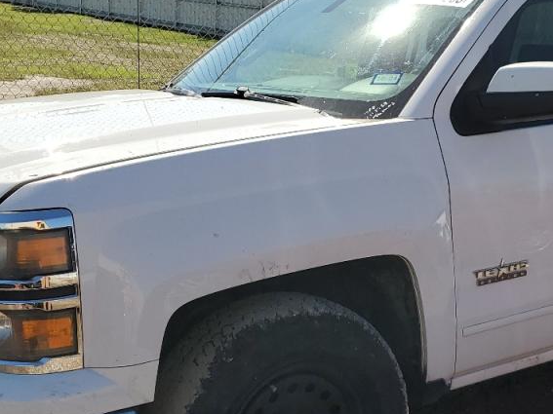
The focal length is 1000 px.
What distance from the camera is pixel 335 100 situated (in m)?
3.44

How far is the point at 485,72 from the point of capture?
3412mm

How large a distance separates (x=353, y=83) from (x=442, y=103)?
0.38 m

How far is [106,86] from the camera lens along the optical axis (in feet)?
48.4

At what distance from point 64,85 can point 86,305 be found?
12983mm

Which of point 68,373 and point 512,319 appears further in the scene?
point 512,319

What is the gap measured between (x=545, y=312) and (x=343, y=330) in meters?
0.94

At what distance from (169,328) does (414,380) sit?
92cm

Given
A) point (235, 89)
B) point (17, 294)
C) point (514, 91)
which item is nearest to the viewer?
point (17, 294)

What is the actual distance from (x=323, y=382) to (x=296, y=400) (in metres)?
0.10

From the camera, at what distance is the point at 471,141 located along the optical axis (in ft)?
10.8

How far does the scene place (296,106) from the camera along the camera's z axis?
137 inches

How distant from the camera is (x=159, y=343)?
271cm

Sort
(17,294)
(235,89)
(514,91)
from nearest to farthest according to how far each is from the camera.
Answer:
(17,294), (514,91), (235,89)

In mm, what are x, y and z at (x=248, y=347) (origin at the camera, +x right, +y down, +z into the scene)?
(-78, 397, 2842)

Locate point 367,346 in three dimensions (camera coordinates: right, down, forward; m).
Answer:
(0.28, 0.43, 3.05)

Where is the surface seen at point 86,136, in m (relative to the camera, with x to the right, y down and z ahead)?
(-0.56, -0.21, 3.05)

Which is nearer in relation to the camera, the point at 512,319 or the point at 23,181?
the point at 23,181

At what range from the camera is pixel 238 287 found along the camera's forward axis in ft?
9.75

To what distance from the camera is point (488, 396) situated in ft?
15.1

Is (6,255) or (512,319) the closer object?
(6,255)

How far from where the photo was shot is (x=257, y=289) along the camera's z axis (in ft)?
9.93

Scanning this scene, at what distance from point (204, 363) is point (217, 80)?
1.59 metres
